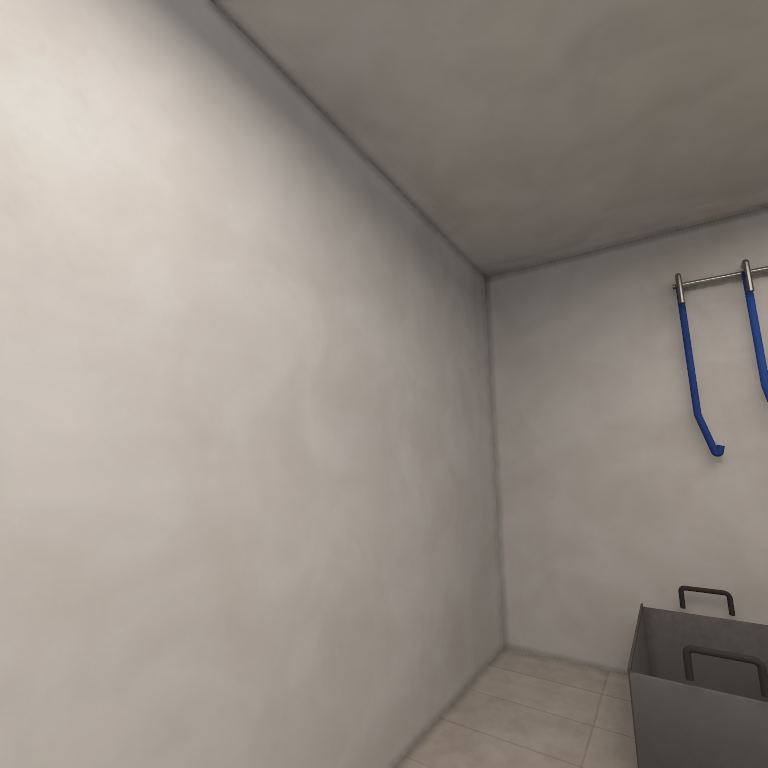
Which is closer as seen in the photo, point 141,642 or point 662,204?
point 141,642

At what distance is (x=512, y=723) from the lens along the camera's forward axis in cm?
193.2

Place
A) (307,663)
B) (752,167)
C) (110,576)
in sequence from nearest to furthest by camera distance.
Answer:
(110,576), (307,663), (752,167)

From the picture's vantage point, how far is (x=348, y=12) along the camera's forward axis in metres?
1.34

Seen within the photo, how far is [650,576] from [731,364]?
1.26 metres

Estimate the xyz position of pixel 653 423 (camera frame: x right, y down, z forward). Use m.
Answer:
(1.577, 0.231, 2.492)

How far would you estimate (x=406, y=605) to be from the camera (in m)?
1.85

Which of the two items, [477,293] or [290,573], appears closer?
[290,573]

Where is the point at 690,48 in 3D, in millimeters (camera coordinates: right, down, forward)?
(1052, -1151, 1462)

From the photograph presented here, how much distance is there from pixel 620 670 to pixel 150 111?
327.9cm

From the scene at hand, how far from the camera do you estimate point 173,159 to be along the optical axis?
1.14 metres

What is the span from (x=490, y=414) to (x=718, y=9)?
7.230ft

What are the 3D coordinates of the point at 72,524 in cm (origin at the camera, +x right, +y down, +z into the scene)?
(-63.0, 28.4, 86.1)

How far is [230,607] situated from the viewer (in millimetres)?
1138

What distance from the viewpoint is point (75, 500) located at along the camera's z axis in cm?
87.0

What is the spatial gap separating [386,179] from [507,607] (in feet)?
8.78

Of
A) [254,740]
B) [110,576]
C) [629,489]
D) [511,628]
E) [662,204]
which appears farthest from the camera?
[511,628]

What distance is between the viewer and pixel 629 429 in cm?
255.4

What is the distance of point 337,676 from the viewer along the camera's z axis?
144.9 centimetres

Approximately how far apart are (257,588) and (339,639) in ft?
1.47

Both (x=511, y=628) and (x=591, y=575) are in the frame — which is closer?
(x=591, y=575)

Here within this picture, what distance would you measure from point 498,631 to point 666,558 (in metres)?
1.09

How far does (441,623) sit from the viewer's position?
209.6cm
